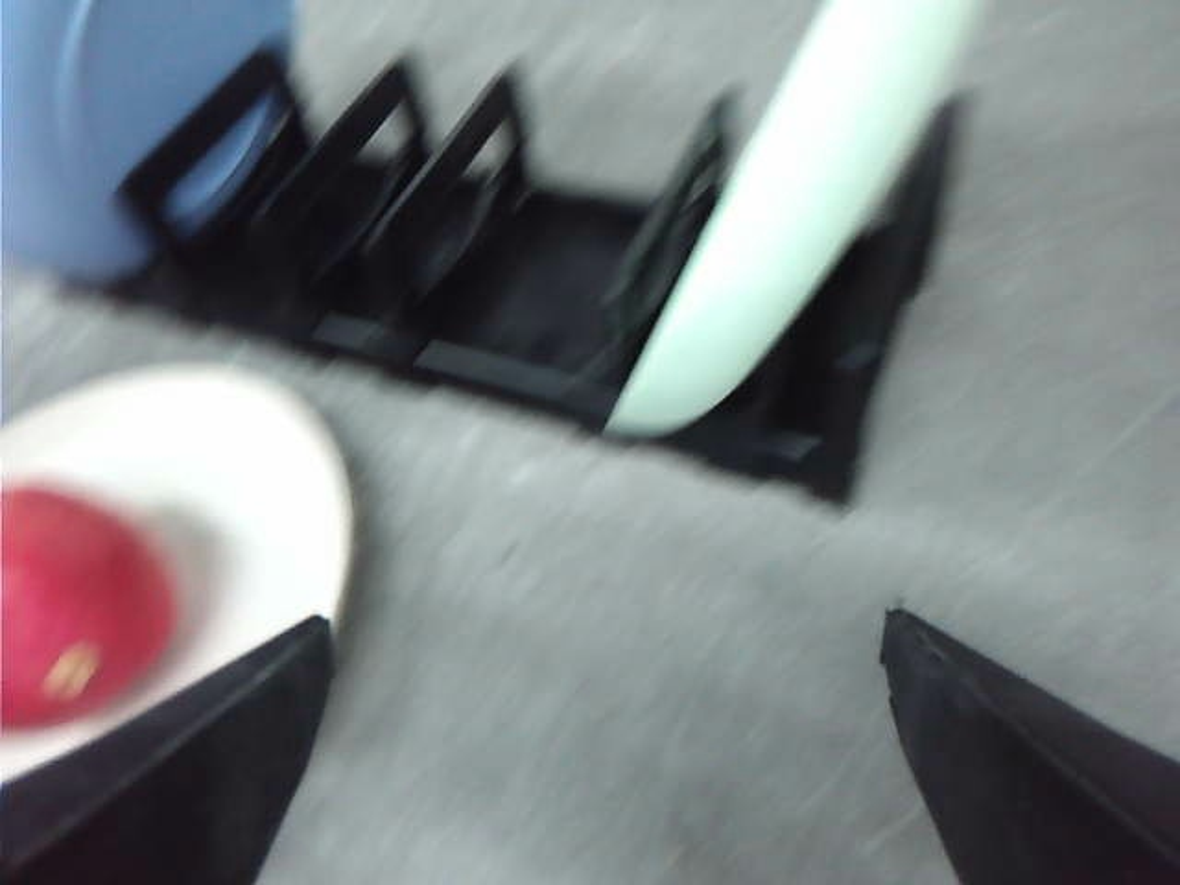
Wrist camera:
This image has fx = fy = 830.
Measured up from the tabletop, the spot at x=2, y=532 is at 7 centimeters.
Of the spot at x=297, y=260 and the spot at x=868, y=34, the spot at x=297, y=260 is lower.
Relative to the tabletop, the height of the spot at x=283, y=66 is 6 centimeters.
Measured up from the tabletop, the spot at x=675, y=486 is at 0 centimeters.
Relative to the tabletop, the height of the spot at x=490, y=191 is 3 centimeters.
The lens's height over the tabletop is 26 centimeters.
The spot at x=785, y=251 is 13 centimeters above the tabletop.
